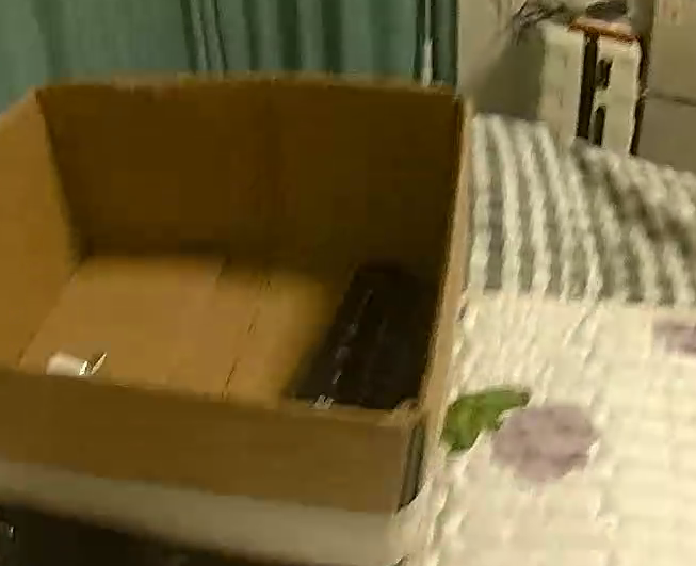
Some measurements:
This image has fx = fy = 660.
Taking the spot at (x=146, y=298) as the reference, the spot at (x=73, y=9) is farther away by 123.7 cm.
Taking the spot at (x=406, y=134) as the reference, the spot at (x=37, y=17) is farther away by 114.5 cm.
Taking the spot at (x=85, y=475) as the reference, the spot at (x=539, y=94) is farther away by 146.0 cm.
